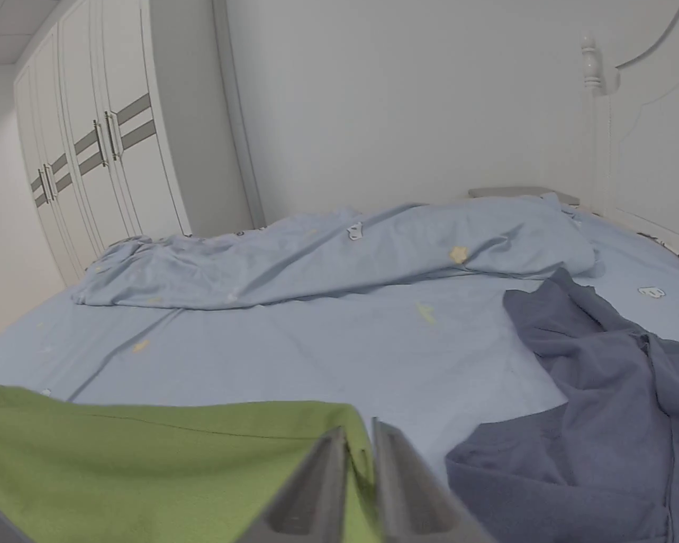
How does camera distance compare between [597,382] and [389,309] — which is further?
[389,309]

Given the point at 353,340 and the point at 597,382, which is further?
the point at 353,340

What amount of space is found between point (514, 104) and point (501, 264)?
1.212 m

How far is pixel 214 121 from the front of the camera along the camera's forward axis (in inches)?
49.58

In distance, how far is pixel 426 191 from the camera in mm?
1338

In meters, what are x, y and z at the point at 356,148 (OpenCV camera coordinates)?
(0.084, -0.625, 1.329)

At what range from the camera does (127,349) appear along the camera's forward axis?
0.371 meters

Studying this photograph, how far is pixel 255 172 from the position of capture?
1.486m

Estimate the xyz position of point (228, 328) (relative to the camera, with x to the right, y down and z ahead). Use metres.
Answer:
(-0.166, 0.083, 0.391)

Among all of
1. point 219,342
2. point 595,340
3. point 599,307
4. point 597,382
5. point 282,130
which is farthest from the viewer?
point 282,130

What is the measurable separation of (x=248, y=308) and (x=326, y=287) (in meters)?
0.136

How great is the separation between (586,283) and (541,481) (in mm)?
353

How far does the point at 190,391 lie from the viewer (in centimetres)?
26.9

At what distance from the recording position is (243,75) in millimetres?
1272

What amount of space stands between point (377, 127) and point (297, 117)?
0.417 metres

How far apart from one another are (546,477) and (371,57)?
1.542 metres

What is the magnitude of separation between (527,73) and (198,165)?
1615 millimetres

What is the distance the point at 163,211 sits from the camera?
111.3 cm

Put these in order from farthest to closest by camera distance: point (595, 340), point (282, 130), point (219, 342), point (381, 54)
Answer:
1. point (282, 130)
2. point (381, 54)
3. point (219, 342)
4. point (595, 340)

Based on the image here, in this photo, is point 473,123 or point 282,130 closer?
point 473,123

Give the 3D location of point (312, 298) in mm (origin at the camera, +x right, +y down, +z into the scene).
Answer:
(-43, 43, 430)

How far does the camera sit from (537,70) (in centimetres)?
90.5

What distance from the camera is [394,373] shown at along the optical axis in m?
0.254
